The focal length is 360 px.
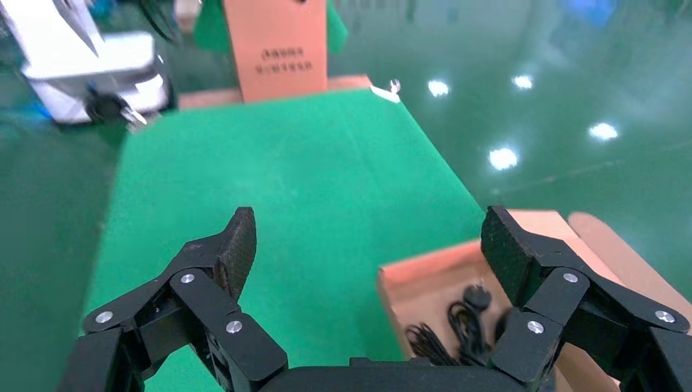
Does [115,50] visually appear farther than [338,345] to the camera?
Yes

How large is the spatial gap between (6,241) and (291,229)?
1.401 m

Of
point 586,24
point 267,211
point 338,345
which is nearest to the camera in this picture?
point 338,345

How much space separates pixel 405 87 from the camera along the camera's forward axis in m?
1.959

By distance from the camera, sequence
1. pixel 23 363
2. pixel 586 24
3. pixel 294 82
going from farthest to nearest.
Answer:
pixel 586 24, pixel 294 82, pixel 23 363

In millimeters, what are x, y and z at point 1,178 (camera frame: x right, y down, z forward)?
(-1500, -93, 1525)

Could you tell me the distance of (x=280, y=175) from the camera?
61.9cm

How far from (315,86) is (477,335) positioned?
4.575 ft

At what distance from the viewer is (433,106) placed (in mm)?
1845

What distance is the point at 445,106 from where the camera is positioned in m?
1.849

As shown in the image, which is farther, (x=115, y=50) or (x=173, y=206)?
(x=115, y=50)

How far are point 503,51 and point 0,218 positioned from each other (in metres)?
2.750

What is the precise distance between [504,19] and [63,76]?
9.288 feet

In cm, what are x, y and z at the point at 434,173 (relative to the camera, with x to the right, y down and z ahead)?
(15.4, -4.7, 63.6)

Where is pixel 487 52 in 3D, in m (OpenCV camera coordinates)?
(0.901, -0.953, 2.291)

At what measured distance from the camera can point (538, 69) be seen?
2.153 meters

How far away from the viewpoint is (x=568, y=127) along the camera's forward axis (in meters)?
1.759

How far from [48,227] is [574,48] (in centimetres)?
307.4

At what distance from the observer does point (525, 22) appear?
2.642 metres

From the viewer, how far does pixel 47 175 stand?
1.553 meters

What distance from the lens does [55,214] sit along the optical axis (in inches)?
55.23

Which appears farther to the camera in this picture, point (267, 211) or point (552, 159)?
point (552, 159)

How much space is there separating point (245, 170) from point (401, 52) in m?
1.926
